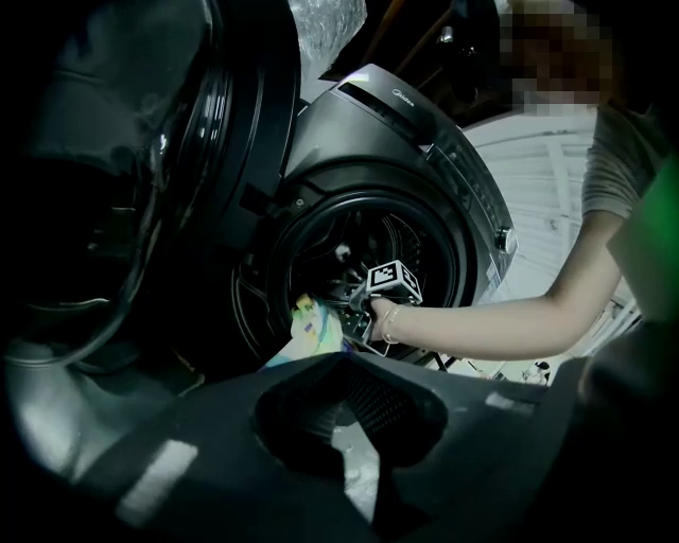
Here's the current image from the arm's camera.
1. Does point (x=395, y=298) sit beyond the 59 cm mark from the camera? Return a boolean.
false
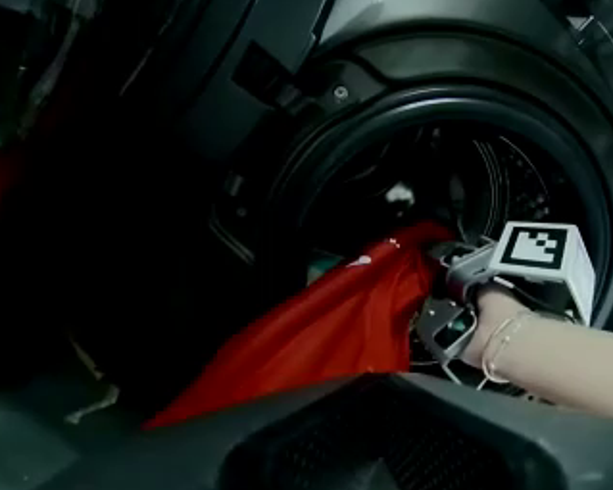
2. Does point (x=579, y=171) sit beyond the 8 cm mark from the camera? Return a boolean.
true
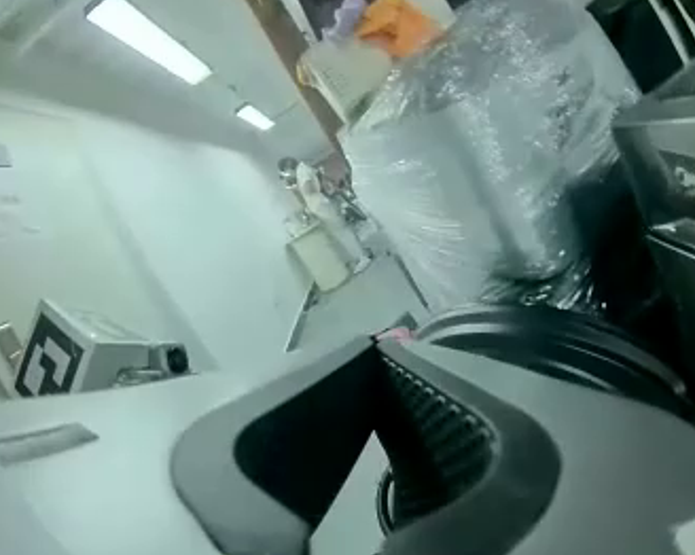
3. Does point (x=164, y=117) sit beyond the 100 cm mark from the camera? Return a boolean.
true
